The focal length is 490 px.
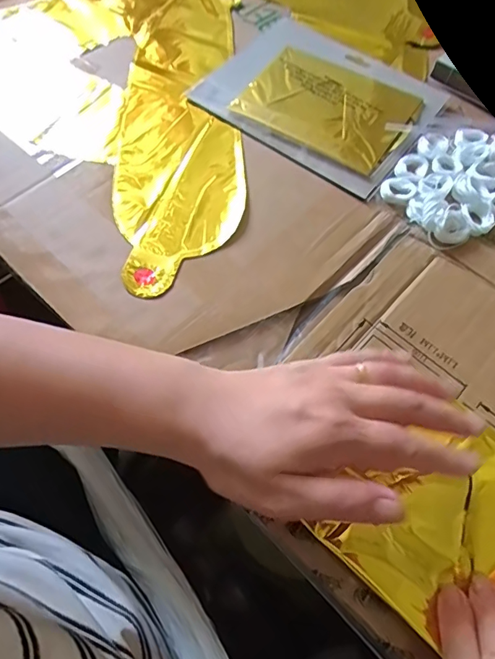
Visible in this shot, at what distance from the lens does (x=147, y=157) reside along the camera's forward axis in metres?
0.43

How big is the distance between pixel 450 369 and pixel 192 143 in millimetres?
291

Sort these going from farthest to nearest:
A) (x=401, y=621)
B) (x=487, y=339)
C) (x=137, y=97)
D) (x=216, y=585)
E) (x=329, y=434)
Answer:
(x=216, y=585), (x=137, y=97), (x=487, y=339), (x=401, y=621), (x=329, y=434)

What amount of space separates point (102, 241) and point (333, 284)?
181 millimetres

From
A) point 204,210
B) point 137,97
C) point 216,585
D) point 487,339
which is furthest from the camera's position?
point 216,585

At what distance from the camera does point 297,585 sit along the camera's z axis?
3.113 ft

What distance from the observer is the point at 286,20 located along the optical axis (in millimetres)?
540

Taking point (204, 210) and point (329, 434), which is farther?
point (204, 210)

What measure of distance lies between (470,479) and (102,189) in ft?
1.14

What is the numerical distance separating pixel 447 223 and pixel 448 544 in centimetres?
23.6

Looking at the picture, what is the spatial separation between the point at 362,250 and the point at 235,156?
0.458 feet

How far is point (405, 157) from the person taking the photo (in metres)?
0.43

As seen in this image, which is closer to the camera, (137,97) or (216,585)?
(137,97)

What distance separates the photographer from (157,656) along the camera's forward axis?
348 mm

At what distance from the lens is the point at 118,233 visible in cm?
38.3

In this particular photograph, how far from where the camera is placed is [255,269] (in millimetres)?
371

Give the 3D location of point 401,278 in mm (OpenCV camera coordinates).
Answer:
(119, -40, 376)

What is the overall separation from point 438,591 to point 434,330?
17.0 centimetres

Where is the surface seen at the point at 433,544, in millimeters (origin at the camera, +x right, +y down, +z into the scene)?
(110, 127, 287)

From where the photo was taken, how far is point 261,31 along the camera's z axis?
0.53 metres

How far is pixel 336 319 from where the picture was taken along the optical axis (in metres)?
0.36

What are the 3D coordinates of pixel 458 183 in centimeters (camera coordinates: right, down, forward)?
(17.9, -12.4, 41.0)

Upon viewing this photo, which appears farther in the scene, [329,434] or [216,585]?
[216,585]
